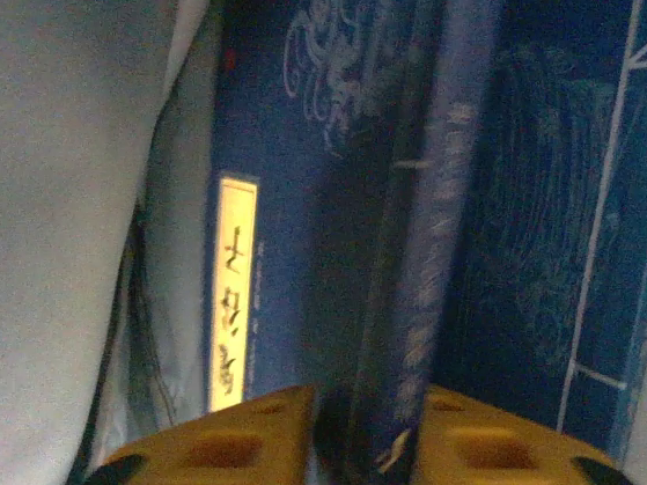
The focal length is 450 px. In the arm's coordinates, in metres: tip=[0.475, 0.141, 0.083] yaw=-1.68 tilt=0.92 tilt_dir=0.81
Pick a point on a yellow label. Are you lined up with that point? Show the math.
Yellow label: pixel (233, 292)
Spot straight below the gripper: (365, 415)
Error right in the image ~ -0.062 m
Error up in the image ~ 0.023 m
Image right, in the arm's axes = (cos(yaw), sin(yaw)) = (cos(-1.68), sin(-1.68)) = (-0.109, -0.994)
Image up, in the arm's axes = (-sin(yaw), cos(yaw)) = (0.994, -0.109)
Move = error right * image right + error up * image up = -0.062 * (-0.109, -0.994) + 0.023 * (0.994, -0.109) = (0.030, 0.059) m
New position = tip + move = (0.475, 0.141) + (0.030, 0.059) = (0.505, 0.200) m
Length of the move = sqrt(0.030**2 + 0.059**2) = 0.066 m
Lined up (within 0.02 m)? 0.066 >= 0.02, so no
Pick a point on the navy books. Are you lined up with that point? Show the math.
Navy books: pixel (394, 315)
Spot straight below the gripper: (365, 415)
Error right in the image ~ 0.020 m
Error up in the image ~ 0.023 m
Image right, in the arm's axes = (cos(yaw), sin(yaw)) = (cos(-1.68), sin(-1.68)) = (-0.109, -0.994)
Image up, in the arm's axes = (-sin(yaw), cos(yaw)) = (0.994, -0.109)
Move = error right * image right + error up * image up = 0.020 * (-0.109, -0.994) + 0.023 * (0.994, -0.109) = (0.021, -0.022) m
New position = tip + move = (0.475, 0.141) + (0.021, -0.022) = (0.496, 0.119) m
Length of the move = sqrt(0.021**2 + (-0.022)**2) = 0.030 m
Lined up (within 0.02 m)? 0.030 >= 0.02, so no
